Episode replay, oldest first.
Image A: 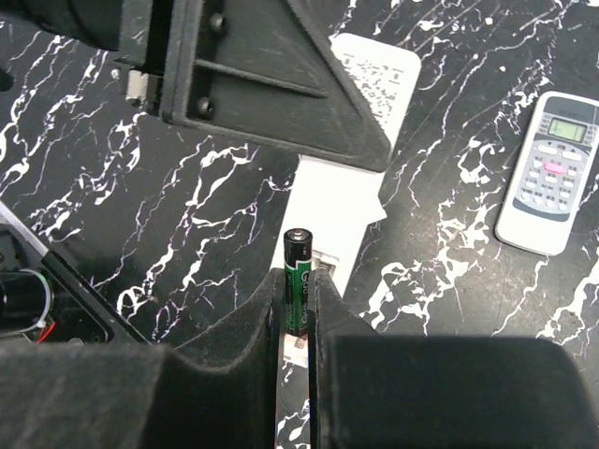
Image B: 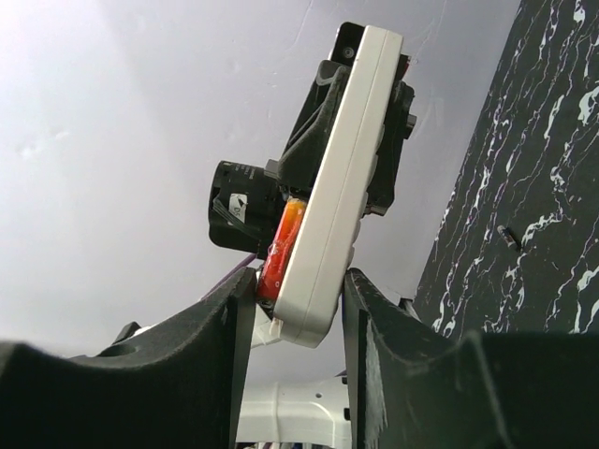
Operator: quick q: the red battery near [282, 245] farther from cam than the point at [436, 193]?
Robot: no
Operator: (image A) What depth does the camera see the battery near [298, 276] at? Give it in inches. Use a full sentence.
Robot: Judging by eye, the battery near [298, 276] is 5.5 inches from the camera.
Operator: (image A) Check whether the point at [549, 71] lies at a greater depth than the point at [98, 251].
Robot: no
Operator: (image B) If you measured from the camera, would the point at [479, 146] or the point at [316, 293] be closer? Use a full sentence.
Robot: Comparing the point at [479, 146] and the point at [316, 293], the smaller distance from the camera belongs to the point at [316, 293].
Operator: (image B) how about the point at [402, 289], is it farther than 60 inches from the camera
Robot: no
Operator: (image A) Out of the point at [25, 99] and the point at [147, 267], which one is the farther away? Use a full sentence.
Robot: As for the point at [25, 99] and the point at [147, 267], the farther away is the point at [25, 99].
